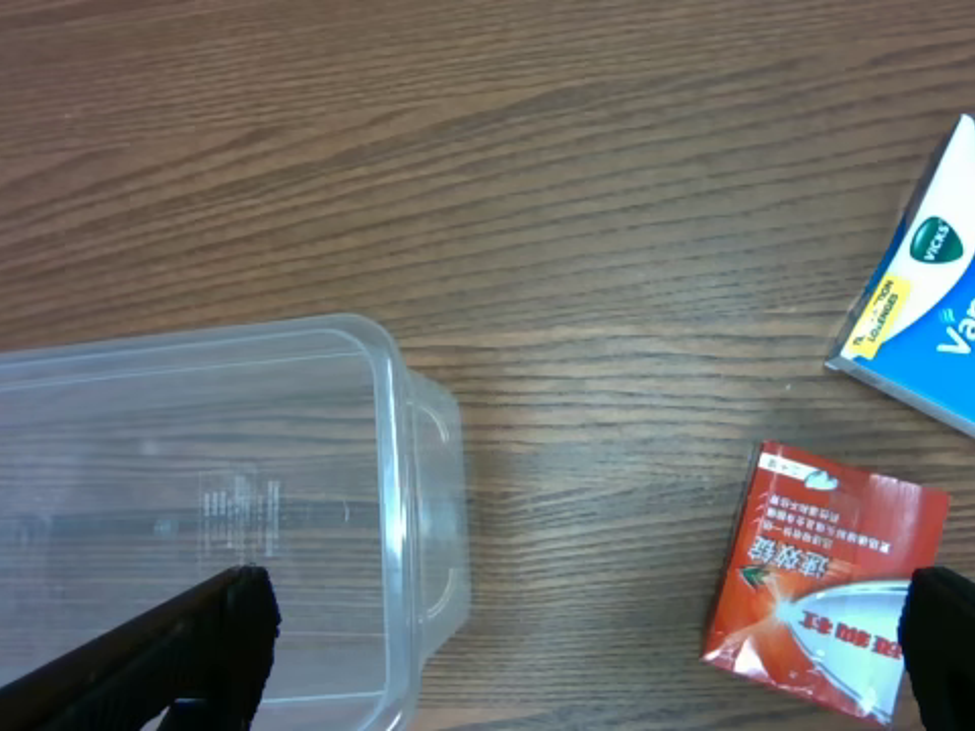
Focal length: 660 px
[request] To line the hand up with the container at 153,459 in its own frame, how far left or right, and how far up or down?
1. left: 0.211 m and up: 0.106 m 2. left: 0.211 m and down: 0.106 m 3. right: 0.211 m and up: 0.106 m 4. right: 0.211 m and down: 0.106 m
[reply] 2.
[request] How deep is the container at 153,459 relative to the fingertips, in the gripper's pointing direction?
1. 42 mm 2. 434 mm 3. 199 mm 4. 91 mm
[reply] 3.
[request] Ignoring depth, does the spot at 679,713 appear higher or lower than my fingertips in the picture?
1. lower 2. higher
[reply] 1.
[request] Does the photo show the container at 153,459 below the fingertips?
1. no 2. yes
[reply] 1.
